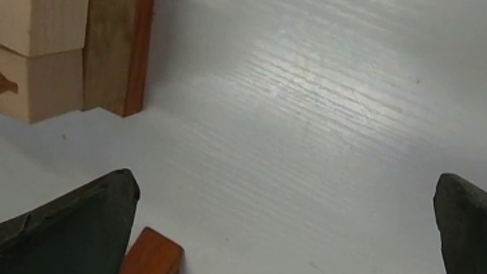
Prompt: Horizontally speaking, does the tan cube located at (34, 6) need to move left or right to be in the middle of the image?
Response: right

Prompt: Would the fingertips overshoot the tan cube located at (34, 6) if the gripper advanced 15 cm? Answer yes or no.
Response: yes

